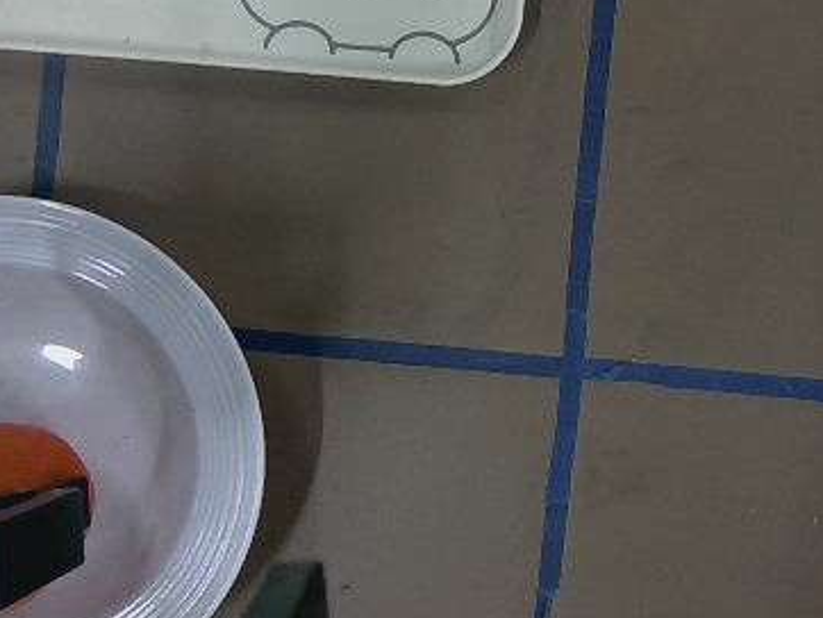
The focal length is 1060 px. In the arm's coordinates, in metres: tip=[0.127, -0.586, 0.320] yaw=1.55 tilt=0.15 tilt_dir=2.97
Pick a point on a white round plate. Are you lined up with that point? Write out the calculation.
White round plate: pixel (46, 319)
Going straight down, the gripper lands at: (578, 354)
Offset right in the picture ≈ -0.236 m
Offset up in the picture ≈ 0.023 m
Picture right, in the arm's axes = (cos(yaw), sin(yaw)) = (cos(1.55), sin(1.55)) = (0.021, 1.000)
Picture up, in the arm's axes = (-sin(yaw), cos(yaw)) = (-1.000, 0.021)
Move = offset right · picture right + offset up · picture up = -0.236 · (0.021, 1.000) + 0.023 · (-1.000, 0.021) = (-0.028, -0.236) m
New position = tip + move = (0.127, -0.586) + (-0.028, -0.236) = (0.099, -0.822) m
Length of the move = √((-0.028)² + (-0.236)²) = 0.238 m
Lined up (within 0.02 m)? 0.238 ≥ 0.02, so no
